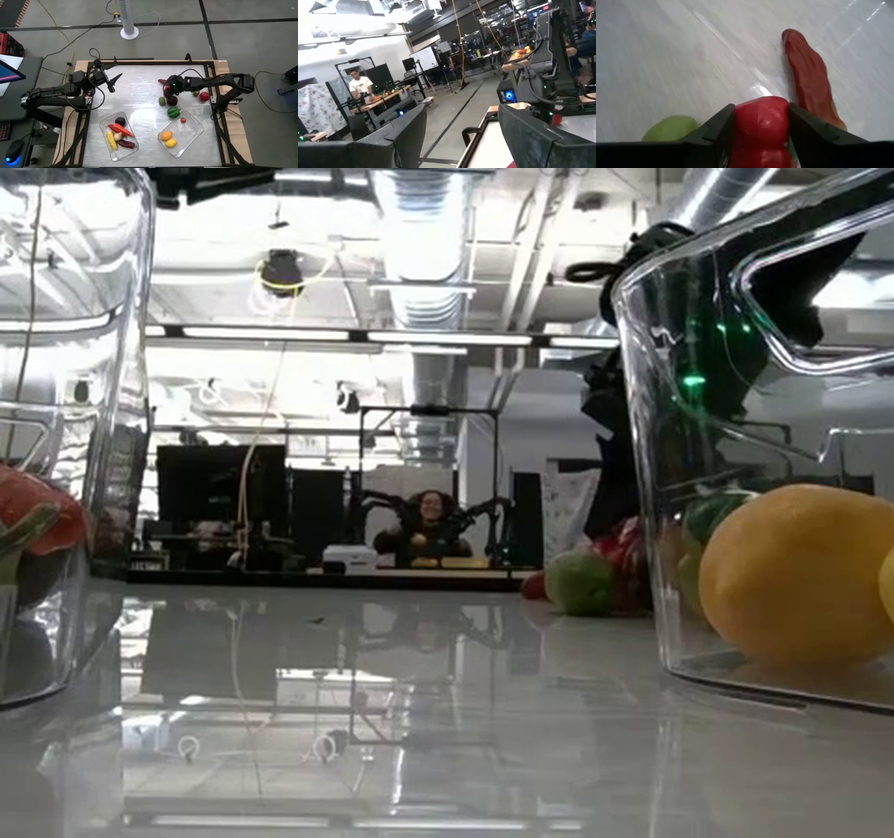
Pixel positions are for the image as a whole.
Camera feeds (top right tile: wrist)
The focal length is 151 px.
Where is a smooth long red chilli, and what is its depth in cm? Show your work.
Pixel: (811, 80)
Endpoints: (795, 86), (826, 76)
Span in pixels = √((826 - 795)² + (86 - 76)²) = 33 px
Actual span ≈ 3.1 cm
Depth = focal length · actual span / span in pixels = 151 · 3.1 / 33 = 14.2 cm
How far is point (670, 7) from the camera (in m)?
0.205
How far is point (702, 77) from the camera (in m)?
0.174
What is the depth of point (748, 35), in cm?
18.4
